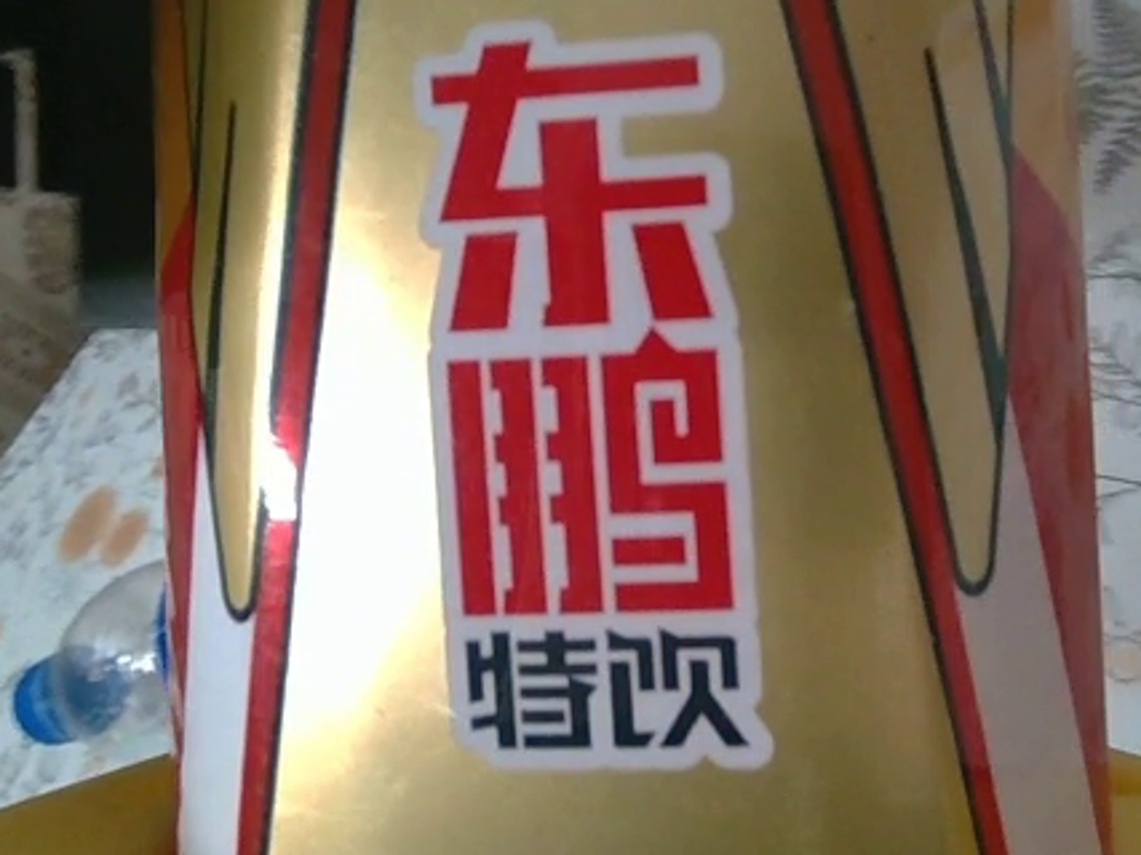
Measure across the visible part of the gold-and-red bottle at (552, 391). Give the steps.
True size ≈ 5.9 cm
Endpoints: (166, 400), (1083, 380)
Size in the image = √((1083 − 166)² + (400 − 380)²) = 917 px
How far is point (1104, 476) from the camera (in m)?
0.23
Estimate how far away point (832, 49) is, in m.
0.06
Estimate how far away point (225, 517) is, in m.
0.06
